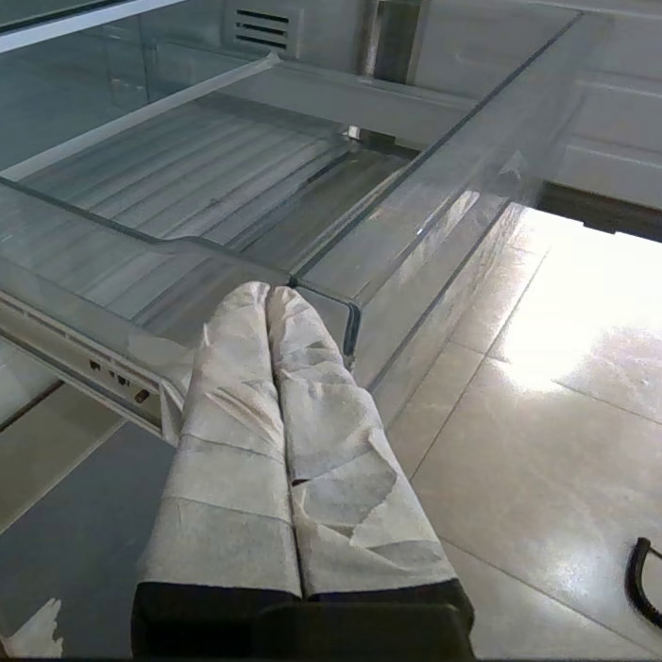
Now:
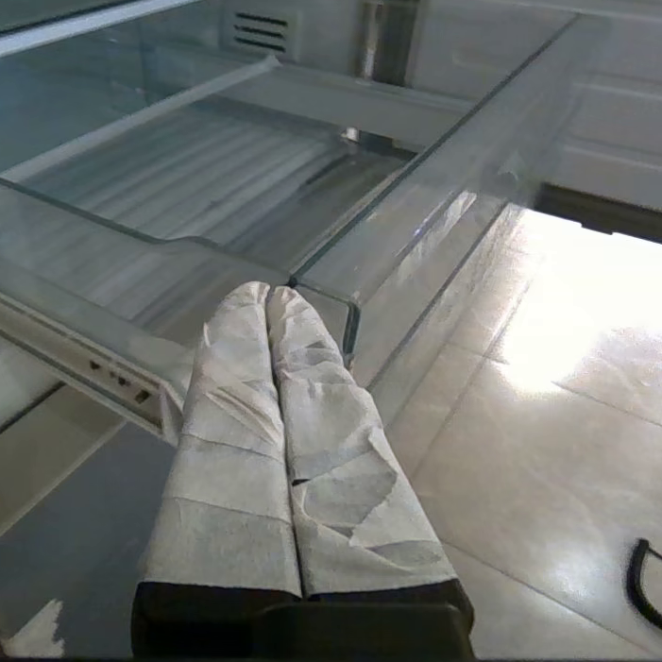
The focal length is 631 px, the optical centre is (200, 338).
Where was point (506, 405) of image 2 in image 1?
[507, 404]
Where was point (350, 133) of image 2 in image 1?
[352, 131]
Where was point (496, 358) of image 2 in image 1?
[497, 357]
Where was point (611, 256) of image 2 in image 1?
[613, 255]
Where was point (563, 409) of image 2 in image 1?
[564, 408]
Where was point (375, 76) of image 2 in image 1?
[377, 74]
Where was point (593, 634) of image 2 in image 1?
[593, 633]
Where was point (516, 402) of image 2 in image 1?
[517, 401]
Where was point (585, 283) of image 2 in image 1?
[586, 282]
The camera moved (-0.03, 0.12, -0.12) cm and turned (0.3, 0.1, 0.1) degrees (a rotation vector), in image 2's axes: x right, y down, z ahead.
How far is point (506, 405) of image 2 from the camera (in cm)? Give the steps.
In image 1: (507, 404)
Lens distortion: small
Without the rotation = (507, 404) rotated by (-0.3, -0.1, -0.1) degrees = (506, 407)
Shift in y = 407 - 405 = 2 px, too small to triangulate
Depth ≈ 138.4 cm
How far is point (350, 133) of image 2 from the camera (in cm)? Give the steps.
In image 1: (352, 131)
Lens distortion: small
Without the rotation = (352, 131) rotated by (-0.3, -0.1, -0.1) degrees = (350, 134)
Shift in y = 134 - 133 = 1 px, too small to triangulate
Depth ≈ 60.3 cm
